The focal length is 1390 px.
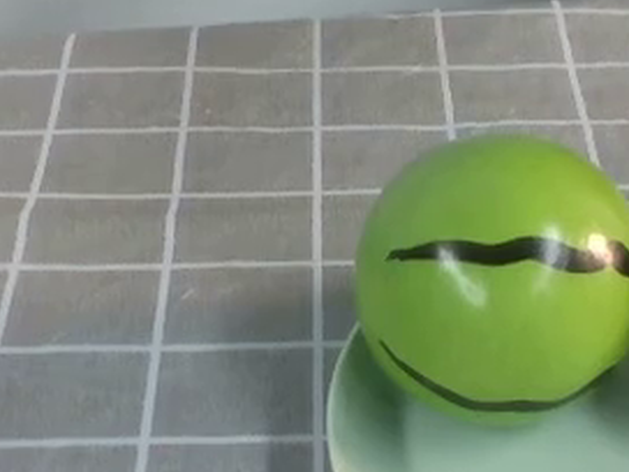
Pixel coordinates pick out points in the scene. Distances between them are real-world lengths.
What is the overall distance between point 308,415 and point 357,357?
0.081 feet

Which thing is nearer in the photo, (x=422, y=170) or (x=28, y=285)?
(x=422, y=170)

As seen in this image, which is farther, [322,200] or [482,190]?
[322,200]

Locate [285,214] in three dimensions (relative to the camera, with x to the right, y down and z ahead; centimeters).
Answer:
(-1.0, -0.8, 48.8)

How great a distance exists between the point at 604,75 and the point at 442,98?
65mm

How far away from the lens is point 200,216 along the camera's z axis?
48.9 centimetres

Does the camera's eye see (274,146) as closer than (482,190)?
No

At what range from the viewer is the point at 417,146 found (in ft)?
1.698

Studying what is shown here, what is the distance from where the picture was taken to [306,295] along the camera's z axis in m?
0.453

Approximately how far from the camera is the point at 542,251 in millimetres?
359

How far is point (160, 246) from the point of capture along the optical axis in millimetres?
477

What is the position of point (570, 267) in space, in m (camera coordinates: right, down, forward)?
(0.066, 0.008, 0.360)

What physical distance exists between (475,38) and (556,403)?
24.0 cm

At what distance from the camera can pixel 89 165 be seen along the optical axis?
0.519 meters

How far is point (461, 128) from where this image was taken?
1.726 feet

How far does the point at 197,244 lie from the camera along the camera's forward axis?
477 mm

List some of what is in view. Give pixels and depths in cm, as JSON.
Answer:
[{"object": "green fruit", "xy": [496, 308], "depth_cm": 35.8}]

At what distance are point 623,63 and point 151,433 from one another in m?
0.260
